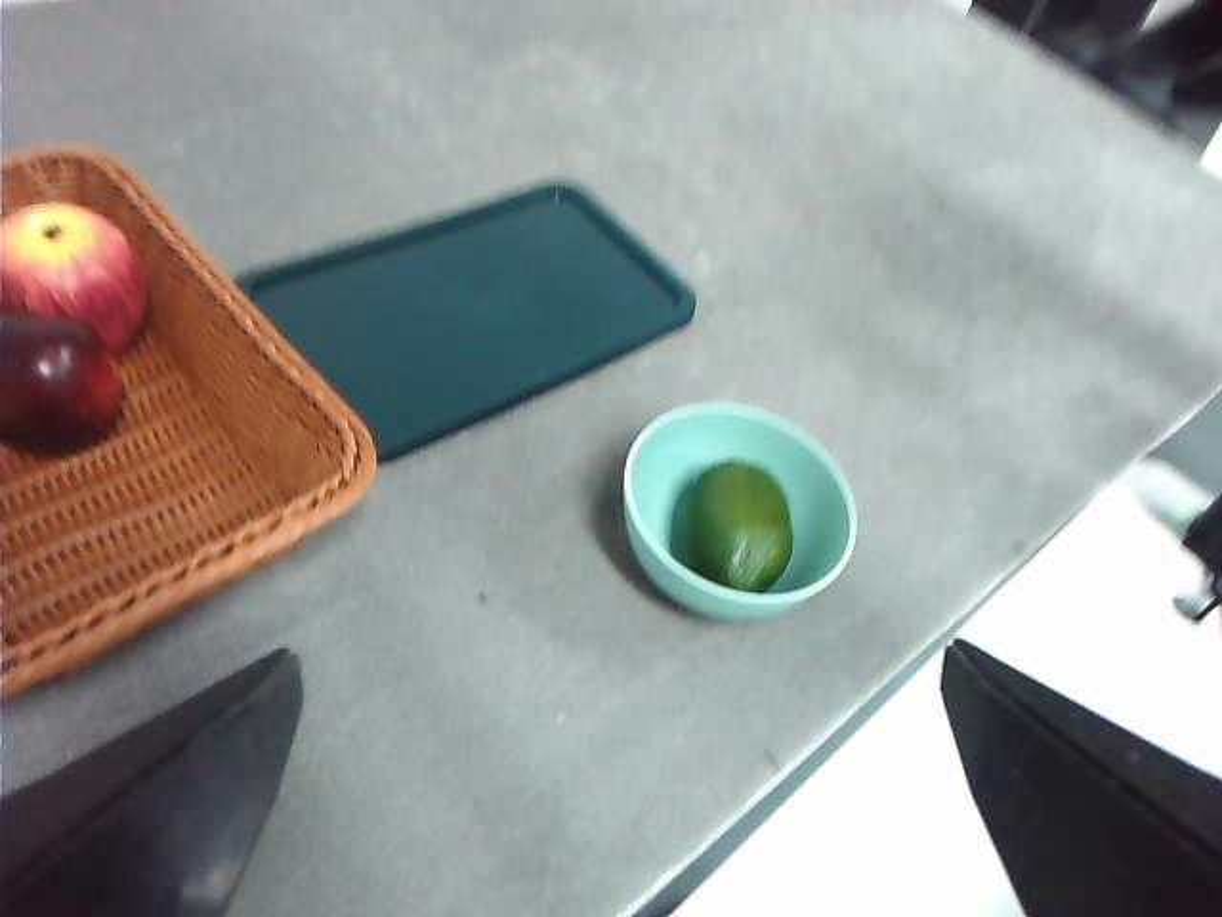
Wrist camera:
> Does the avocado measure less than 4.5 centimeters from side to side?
No.
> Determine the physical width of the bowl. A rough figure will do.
About 12 centimeters across.
